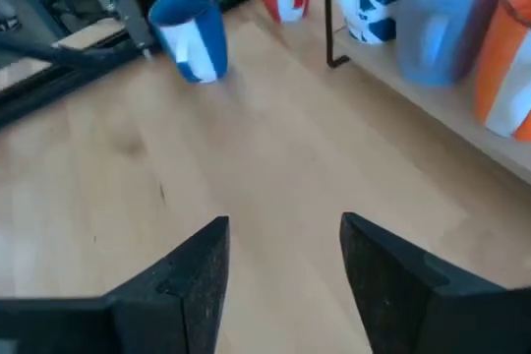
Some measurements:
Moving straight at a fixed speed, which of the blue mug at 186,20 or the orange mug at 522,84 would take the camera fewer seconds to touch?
the orange mug
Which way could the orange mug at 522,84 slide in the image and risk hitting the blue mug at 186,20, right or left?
left
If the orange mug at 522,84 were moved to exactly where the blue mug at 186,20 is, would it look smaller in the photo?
yes
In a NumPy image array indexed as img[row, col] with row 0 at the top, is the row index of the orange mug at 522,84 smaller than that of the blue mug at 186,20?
no
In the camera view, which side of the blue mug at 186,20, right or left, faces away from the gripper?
left
